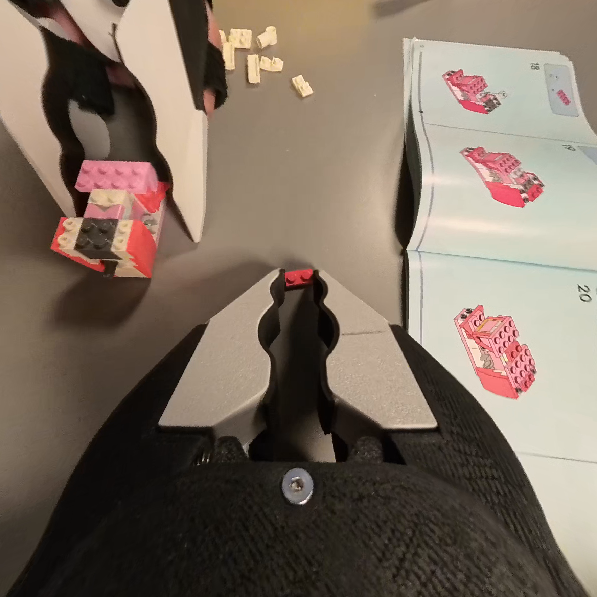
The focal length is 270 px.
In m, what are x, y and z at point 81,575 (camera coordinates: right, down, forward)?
(-0.032, 0.041, 0.041)

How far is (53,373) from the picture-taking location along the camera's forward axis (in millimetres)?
138

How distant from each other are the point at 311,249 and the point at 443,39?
21.7cm

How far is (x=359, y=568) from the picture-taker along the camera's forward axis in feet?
0.135

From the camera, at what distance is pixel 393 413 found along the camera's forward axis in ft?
0.219

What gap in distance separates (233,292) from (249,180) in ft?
0.250

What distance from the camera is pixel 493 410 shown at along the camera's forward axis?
0.135m

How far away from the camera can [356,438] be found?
70 mm

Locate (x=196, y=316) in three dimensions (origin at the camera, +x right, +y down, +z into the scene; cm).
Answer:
(-5.6, 0.9, 14.8)

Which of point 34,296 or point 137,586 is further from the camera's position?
point 34,296

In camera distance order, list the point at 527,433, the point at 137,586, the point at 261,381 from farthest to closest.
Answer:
1. the point at 527,433
2. the point at 261,381
3. the point at 137,586

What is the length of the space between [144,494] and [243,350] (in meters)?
0.042

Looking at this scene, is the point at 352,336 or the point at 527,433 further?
the point at 527,433

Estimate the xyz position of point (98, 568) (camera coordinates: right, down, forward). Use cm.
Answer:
(-3.0, 4.1, 4.1)

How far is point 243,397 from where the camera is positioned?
7.1 cm

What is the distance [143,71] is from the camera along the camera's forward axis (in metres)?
0.118

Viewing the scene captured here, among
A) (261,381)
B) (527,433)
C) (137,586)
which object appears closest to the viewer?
(137,586)

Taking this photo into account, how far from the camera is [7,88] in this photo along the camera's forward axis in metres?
0.117

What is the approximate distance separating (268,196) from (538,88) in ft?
0.728

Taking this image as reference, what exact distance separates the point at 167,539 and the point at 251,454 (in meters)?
0.091

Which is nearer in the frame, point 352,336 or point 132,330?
point 352,336

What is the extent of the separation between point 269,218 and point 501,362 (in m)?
0.151

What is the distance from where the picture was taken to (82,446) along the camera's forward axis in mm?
128
